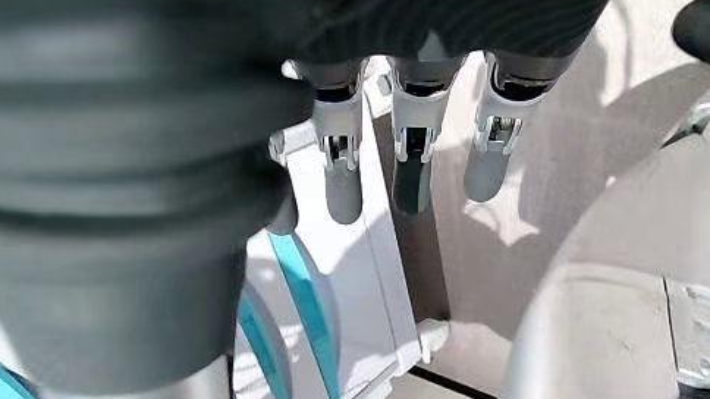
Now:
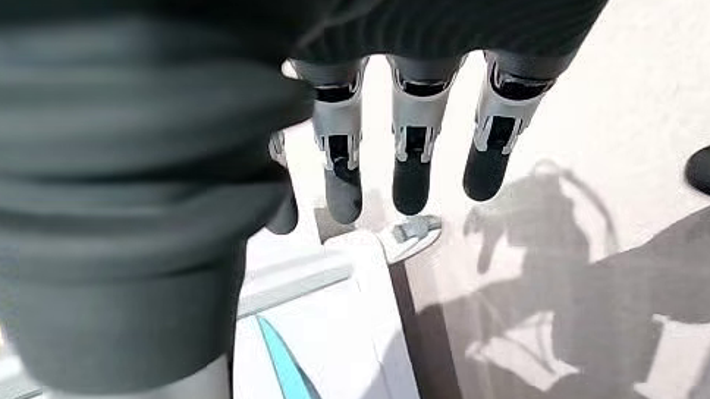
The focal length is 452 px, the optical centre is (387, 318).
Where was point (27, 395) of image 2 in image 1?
hidden
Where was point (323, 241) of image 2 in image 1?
hidden
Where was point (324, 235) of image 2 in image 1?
hidden
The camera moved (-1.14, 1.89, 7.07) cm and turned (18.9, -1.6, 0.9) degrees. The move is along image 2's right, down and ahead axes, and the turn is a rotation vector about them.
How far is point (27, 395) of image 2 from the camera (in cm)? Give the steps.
Match in image 1: hidden, so can't triangulate
Estimated depth ≈ 45.8 cm
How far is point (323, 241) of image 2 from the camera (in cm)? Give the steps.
Match in image 1: hidden, so can't triangulate
Estimated depth ≈ 77.9 cm
